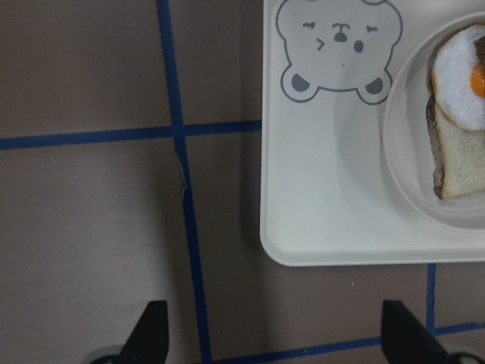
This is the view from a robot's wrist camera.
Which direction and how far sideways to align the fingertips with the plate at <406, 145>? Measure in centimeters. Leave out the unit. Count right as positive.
14.2
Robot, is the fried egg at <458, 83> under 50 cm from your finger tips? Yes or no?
yes
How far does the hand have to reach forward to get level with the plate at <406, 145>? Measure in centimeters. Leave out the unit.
18.9
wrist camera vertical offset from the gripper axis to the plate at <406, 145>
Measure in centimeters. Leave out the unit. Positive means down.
-7.3
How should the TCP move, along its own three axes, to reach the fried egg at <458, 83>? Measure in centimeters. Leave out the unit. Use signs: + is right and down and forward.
(17.3, -12.7, 16.1)
